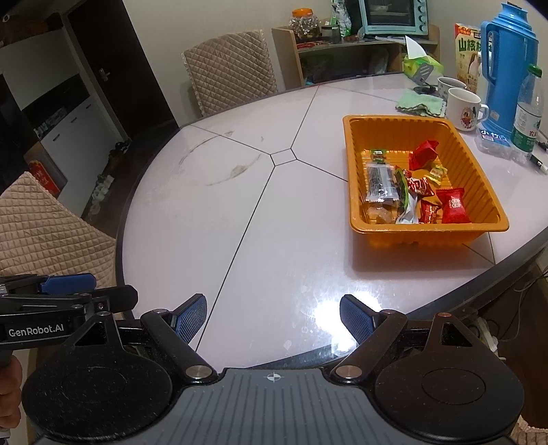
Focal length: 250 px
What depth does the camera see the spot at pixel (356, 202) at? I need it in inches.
11.6 inches.

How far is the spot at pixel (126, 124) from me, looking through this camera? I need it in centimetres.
269.0 centimetres.

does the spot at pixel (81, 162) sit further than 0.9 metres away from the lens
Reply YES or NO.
YES.

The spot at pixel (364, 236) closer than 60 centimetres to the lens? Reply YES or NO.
YES.

